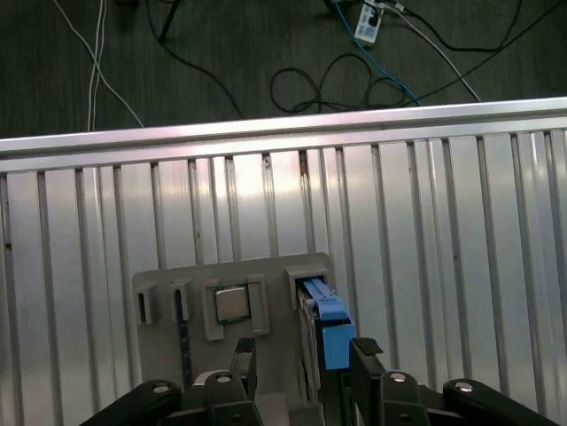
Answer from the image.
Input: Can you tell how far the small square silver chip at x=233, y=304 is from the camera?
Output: 35.7 centimetres or so.
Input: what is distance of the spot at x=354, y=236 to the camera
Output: The camera is 38.2 centimetres from the spot at x=354, y=236.
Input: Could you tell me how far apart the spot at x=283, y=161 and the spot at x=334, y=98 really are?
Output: 94.6 centimetres or so.
